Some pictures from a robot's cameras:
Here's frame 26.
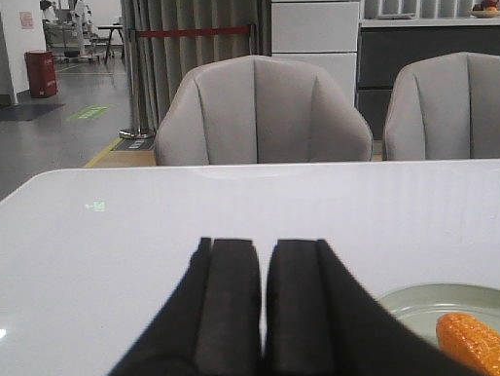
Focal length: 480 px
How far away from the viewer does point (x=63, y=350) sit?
0.425m.
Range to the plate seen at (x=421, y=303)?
0.437m.
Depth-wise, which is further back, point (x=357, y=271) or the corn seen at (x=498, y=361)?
Point (x=357, y=271).
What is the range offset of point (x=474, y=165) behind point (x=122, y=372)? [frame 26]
0.783m.
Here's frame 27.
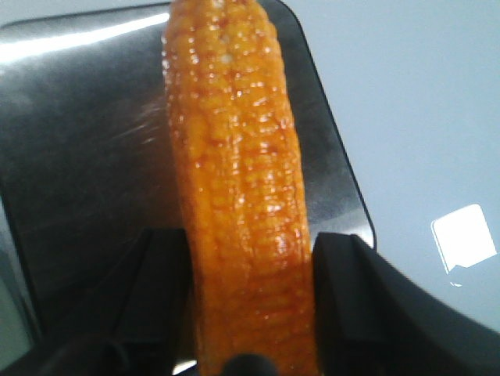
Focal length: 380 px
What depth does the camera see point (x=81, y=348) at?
0.070m.
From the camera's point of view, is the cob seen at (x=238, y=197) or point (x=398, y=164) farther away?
Point (x=398, y=164).
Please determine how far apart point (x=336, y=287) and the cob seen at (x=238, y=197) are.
0.032m.
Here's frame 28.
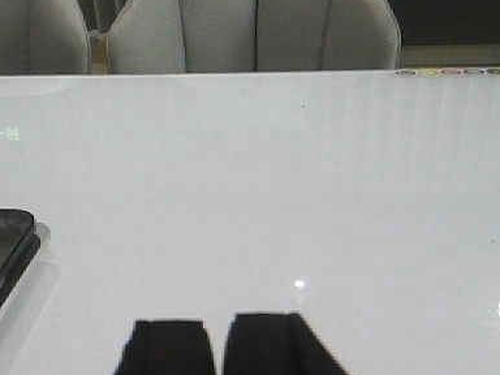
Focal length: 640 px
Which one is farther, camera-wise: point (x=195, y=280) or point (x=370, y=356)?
Point (x=195, y=280).
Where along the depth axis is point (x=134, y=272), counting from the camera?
0.450m.
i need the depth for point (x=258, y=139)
0.665m.
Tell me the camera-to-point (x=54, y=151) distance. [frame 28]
0.647m.
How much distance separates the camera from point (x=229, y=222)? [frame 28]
0.516m.
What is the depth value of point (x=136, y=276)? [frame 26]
0.534m.
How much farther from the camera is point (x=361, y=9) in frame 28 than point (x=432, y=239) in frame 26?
0.428m.
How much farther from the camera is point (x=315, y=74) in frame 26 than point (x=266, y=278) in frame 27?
1.036m.
